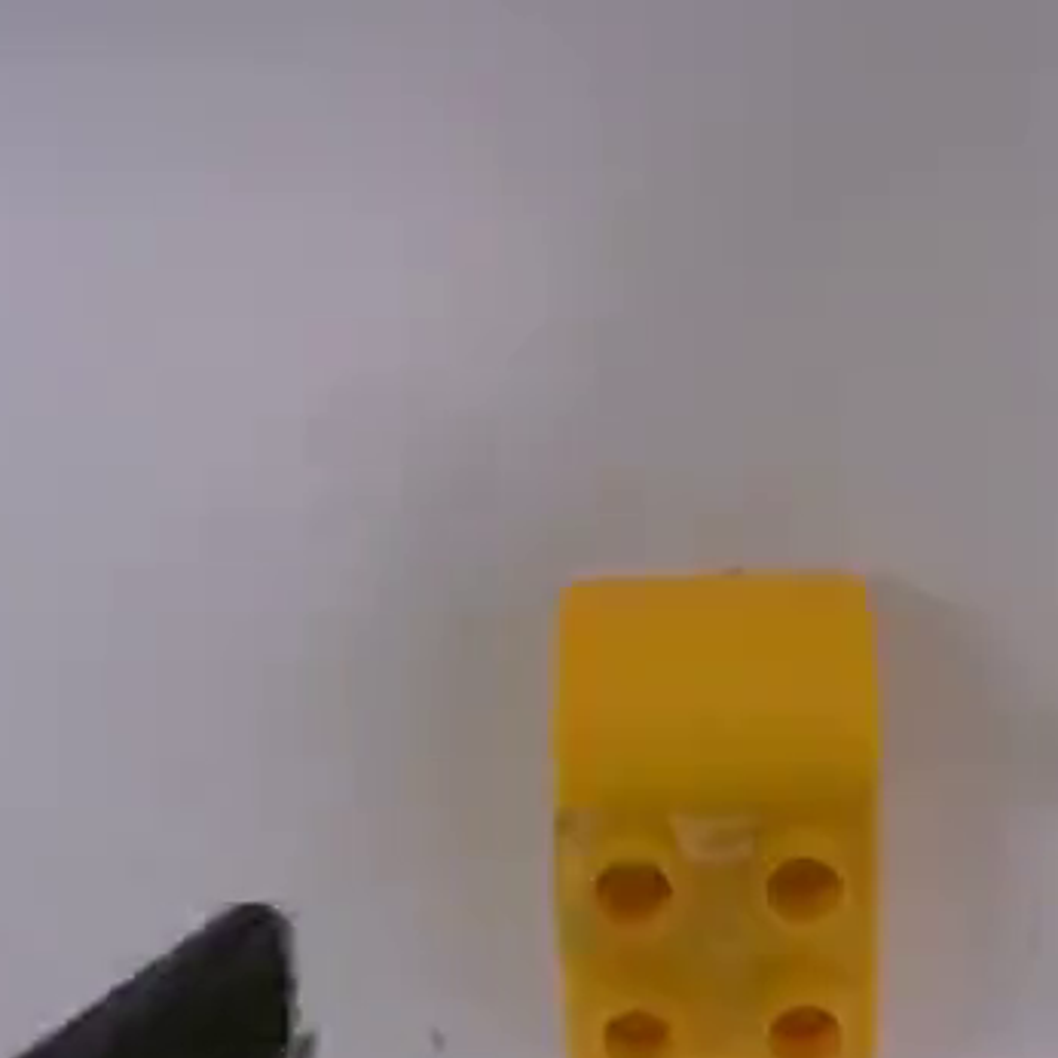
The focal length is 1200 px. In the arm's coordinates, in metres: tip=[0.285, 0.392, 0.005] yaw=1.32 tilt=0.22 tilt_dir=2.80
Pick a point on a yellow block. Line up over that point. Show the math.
Yellow block: pixel (717, 698)
Spot straight below the gripper: (704, 886)
Gap right in the picture ≈ 0.002 m
Gap up in the picture ≈ 0.016 m
Picture right, in the arm's axes = (cos(yaw), sin(yaw)) = (cos(1.32), sin(1.32)) = (0.248, 0.969)
Picture up, in the arm's axes = (-sin(yaw), cos(yaw)) = (-0.969, 0.248)
Move = gap right × picture right + gap up × picture up = 0.002 × (0.248, 0.969) + 0.016 × (-0.969, 0.248) = (-0.015, 0.006) m
Goal = tip + move = (0.285, 0.392) + (-0.015, 0.006) = (0.270, 0.398) m
Distance to move = √((-0.015)² + 0.006²) = 0.016 m
Already lined up (within 0.02 m)? 0.016 < 0.02, so yes
